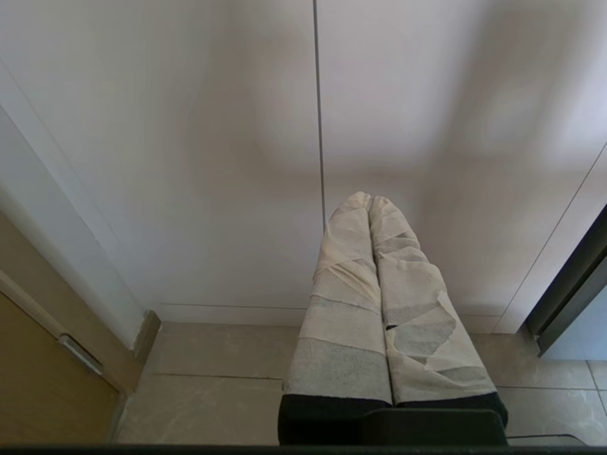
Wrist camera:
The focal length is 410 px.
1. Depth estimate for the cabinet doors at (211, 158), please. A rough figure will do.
724 millimeters
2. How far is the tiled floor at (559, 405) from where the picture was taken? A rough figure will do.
1008 millimeters
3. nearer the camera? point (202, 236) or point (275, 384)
point (202, 236)
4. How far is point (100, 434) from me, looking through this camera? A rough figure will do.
957 millimeters
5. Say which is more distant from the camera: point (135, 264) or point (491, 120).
point (135, 264)
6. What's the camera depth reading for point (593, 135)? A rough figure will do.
626 millimeters
